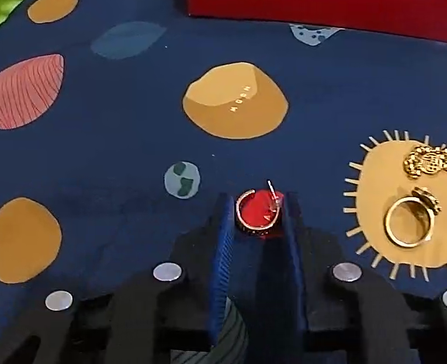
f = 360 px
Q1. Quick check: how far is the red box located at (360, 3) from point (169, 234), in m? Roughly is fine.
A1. ~0.15 m.

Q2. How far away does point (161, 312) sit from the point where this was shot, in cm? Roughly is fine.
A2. ~7 cm.

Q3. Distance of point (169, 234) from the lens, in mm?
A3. ~128 mm.

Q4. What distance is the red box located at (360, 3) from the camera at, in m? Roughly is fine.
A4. ~0.16 m.

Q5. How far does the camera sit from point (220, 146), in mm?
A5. ~145 mm.

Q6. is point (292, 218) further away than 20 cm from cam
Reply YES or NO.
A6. NO.

